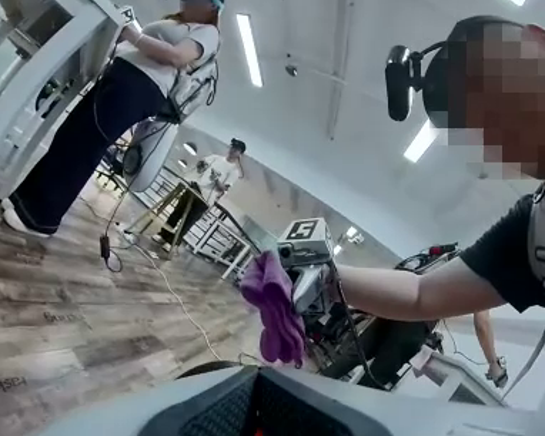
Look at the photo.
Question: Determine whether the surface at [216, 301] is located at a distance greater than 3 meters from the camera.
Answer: No.

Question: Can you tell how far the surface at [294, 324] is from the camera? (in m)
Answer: 0.22

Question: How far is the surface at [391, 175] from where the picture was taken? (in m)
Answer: 3.81

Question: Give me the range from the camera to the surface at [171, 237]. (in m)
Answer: 2.31

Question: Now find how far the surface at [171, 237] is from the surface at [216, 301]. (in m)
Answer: 0.94

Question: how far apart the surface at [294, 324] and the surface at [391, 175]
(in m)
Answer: 4.28

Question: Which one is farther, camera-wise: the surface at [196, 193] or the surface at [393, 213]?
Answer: surface at [393, 213]

